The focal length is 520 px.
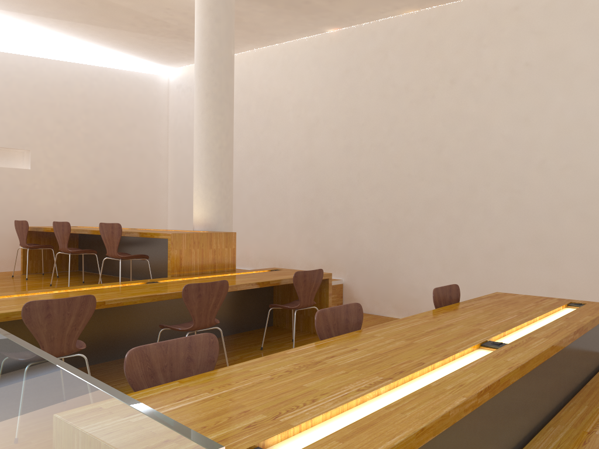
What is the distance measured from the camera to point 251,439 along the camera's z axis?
1218 mm

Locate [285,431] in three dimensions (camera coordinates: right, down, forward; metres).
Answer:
(-0.04, 0.51, 1.27)

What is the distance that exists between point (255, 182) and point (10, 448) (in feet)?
19.9

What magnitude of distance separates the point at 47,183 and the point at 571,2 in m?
6.69

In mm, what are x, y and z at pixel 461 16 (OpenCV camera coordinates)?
(1696, -2179, 5419)

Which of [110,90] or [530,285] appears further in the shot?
[110,90]

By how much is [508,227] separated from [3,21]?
6.58 m

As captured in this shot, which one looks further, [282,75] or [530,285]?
[282,75]

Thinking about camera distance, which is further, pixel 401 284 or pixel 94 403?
pixel 401 284

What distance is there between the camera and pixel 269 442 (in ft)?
4.02

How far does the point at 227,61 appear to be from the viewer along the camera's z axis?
551 centimetres

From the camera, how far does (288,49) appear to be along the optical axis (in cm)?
701

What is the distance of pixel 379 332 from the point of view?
2386 mm

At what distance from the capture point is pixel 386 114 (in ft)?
19.7

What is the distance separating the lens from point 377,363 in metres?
1.86

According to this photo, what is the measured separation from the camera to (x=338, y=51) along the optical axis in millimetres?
6455

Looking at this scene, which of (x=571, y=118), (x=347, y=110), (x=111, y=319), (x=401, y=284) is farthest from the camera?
(x=347, y=110)

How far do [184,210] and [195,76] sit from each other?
333cm

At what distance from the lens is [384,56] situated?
6.03 m

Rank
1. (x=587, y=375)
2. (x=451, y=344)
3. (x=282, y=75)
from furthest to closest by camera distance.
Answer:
(x=282, y=75) > (x=587, y=375) > (x=451, y=344)

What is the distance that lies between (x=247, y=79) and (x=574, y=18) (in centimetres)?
430

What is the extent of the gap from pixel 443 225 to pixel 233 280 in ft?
8.12

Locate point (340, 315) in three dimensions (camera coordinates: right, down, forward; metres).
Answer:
(0.20, 0.45, 2.56)
